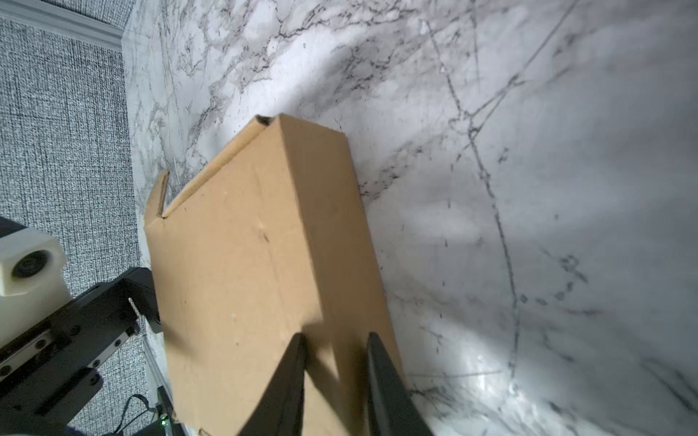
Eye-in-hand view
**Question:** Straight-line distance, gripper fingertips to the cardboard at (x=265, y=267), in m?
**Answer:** 0.044 metres.

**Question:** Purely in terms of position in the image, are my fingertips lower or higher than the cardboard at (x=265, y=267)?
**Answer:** Lower.

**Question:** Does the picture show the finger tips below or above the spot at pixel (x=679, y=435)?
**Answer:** Above.

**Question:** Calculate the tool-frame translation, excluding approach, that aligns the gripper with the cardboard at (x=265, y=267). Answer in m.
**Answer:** 0.033 metres to the left; 0.021 metres up.

